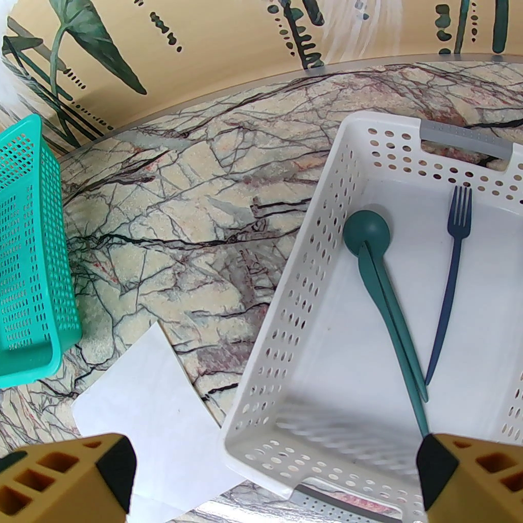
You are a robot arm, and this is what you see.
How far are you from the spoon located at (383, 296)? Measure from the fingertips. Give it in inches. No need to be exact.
8
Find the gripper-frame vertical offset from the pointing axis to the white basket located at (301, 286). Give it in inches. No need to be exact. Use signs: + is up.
-2
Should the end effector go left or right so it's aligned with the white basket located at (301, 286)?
right
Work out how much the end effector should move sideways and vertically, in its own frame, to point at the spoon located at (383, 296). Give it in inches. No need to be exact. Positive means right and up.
3, -3
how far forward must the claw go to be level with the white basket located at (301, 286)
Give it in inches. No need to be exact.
7
